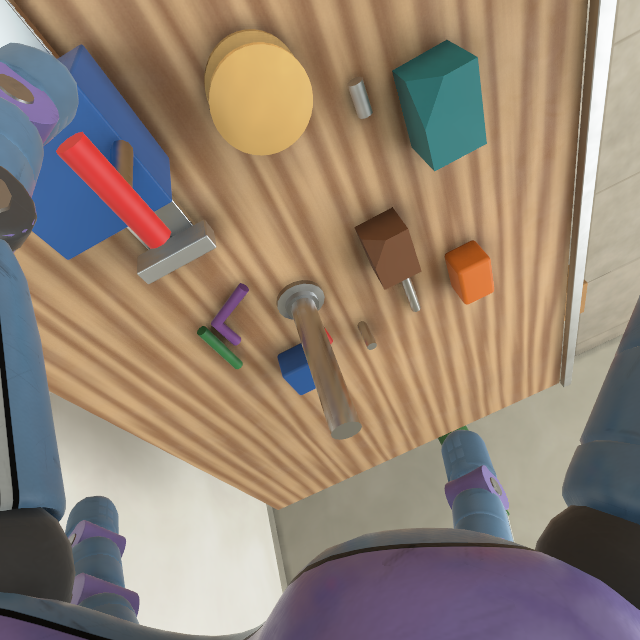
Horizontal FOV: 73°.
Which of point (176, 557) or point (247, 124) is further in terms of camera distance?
point (176, 557)

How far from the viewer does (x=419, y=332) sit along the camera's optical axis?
759 mm

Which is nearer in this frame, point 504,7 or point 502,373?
point 504,7

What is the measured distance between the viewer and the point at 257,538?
1.62 metres

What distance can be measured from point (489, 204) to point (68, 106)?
571 millimetres

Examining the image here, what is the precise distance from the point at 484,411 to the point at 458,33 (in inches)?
34.05

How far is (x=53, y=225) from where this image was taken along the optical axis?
13.91 inches

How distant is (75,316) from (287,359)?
29.8 cm

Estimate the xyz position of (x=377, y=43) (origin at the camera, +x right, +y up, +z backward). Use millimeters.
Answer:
(55, 264, -410)

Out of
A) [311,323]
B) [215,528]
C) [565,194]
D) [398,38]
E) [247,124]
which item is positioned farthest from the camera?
[215,528]

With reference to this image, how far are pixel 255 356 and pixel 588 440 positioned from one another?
0.64 m

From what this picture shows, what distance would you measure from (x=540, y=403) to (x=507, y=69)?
2633 millimetres

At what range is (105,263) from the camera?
0.50 metres

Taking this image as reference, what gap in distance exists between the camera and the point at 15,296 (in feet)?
0.22

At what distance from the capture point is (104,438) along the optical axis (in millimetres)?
1116

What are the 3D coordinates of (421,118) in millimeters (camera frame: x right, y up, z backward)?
(99, 196, -418)

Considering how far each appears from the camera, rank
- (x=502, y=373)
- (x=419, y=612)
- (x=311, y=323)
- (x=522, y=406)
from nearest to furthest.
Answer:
(x=419, y=612) → (x=311, y=323) → (x=502, y=373) → (x=522, y=406)

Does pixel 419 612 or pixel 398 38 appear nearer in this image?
pixel 419 612

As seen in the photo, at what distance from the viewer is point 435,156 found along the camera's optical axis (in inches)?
17.53

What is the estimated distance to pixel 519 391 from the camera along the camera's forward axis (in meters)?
1.04

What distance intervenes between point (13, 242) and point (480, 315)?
777mm

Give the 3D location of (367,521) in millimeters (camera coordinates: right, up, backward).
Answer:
(296, -1257, -2677)

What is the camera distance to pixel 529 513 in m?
2.38
